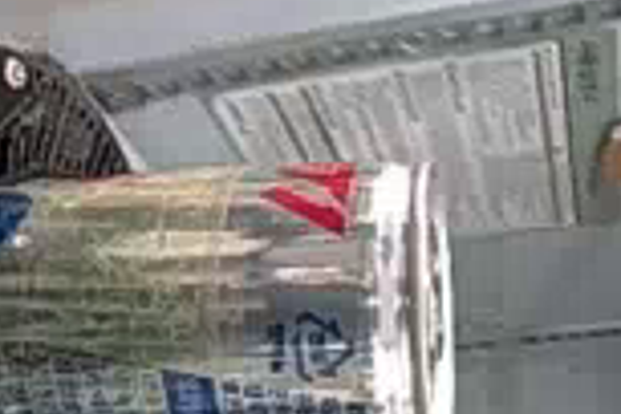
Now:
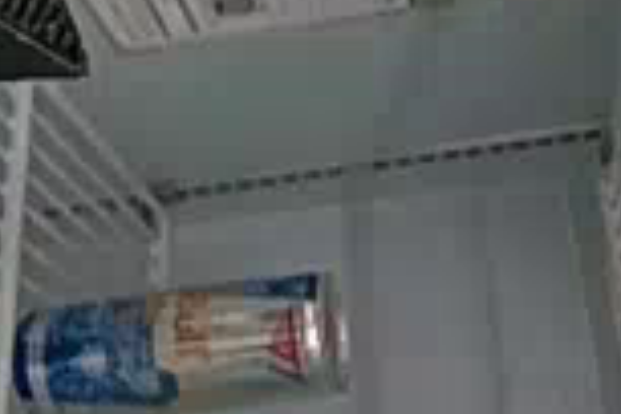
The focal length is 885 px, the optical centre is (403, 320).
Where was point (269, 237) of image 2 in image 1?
hidden
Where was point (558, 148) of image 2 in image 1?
out of view
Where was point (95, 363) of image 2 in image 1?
out of view
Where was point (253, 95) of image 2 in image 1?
hidden
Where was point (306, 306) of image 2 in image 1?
out of view
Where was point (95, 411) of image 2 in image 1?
out of view
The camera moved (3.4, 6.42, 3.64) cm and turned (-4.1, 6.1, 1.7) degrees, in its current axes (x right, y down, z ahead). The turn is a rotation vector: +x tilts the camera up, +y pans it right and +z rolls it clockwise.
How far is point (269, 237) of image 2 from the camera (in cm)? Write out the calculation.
Match in image 1: hidden, so can't triangulate
Estimated depth ≈ 56.1 cm
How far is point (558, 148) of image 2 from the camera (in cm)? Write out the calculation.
Match in image 1: out of view, so can't triangulate
Estimated depth ≈ 52.6 cm
